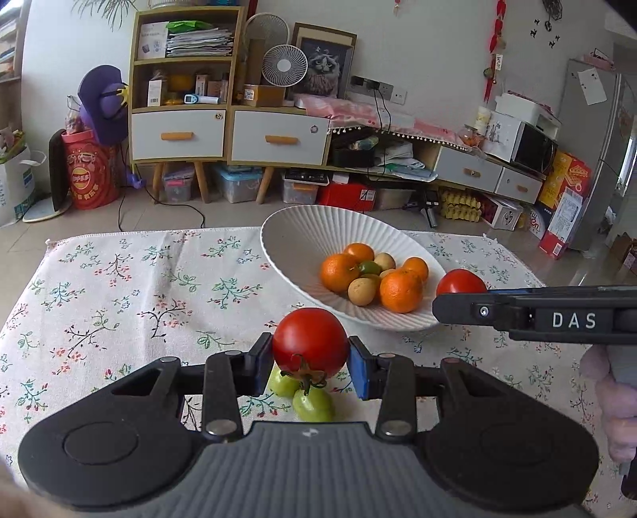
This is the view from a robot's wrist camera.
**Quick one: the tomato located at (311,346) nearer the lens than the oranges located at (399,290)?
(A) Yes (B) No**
(A) Yes

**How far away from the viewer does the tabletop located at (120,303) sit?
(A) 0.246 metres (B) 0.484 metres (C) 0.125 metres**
(A) 0.246 metres

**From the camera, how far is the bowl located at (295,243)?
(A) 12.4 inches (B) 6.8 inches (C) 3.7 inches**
(A) 12.4 inches

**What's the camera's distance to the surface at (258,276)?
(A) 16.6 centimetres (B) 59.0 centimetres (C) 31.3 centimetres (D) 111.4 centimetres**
(C) 31.3 centimetres

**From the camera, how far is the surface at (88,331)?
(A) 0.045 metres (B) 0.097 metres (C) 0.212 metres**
(C) 0.212 metres

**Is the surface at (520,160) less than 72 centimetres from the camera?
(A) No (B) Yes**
(A) No

